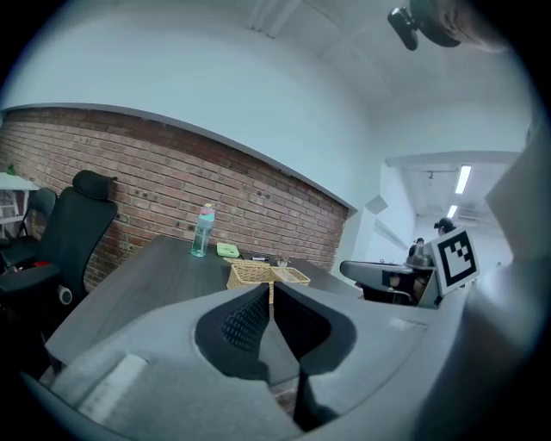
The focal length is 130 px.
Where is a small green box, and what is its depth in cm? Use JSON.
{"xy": [226, 250], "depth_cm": 75.6}
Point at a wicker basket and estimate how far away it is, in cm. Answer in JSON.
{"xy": [291, 276], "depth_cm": 50.3}
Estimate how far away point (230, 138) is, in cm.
67.4
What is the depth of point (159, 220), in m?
0.66
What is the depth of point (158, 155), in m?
0.60
